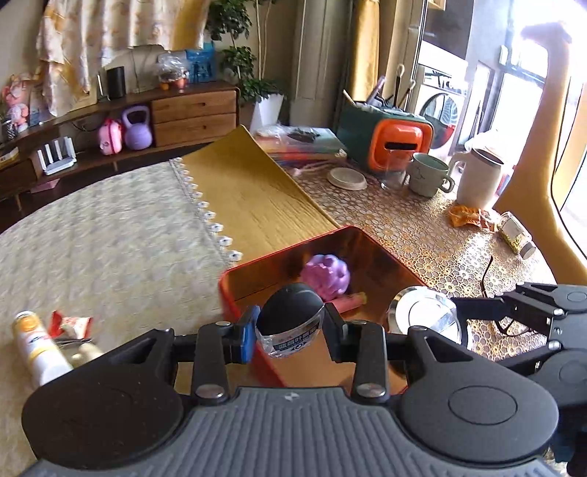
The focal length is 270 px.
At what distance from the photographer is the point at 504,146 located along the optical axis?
1832 mm

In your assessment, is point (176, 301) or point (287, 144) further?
point (287, 144)

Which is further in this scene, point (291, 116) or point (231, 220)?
point (291, 116)

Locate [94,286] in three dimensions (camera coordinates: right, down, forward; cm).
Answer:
(-26.1, 5.5, 29.6)

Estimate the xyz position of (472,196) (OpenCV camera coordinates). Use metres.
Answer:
(0.395, -0.104, 0.496)

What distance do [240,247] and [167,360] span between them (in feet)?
1.004

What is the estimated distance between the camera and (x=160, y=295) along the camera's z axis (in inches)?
11.87

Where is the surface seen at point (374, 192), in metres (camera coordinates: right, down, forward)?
(0.171, -0.105, 0.534)

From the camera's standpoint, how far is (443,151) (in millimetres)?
1957

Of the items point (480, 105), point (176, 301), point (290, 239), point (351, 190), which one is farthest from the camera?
point (480, 105)

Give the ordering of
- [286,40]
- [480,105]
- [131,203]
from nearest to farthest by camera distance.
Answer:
[131,203] → [286,40] → [480,105]

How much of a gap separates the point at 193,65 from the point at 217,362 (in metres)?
1.923

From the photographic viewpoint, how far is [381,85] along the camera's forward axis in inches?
20.18

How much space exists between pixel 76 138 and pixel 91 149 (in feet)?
0.541

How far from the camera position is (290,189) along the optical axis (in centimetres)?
49.6

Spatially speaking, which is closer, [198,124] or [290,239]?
[290,239]

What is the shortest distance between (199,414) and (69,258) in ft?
1.378

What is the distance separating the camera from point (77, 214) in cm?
40.4

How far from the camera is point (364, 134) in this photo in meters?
0.534

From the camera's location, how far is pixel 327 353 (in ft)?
0.868

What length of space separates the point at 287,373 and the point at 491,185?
21.37 inches

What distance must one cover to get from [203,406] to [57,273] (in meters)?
0.409

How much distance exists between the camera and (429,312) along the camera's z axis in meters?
0.174
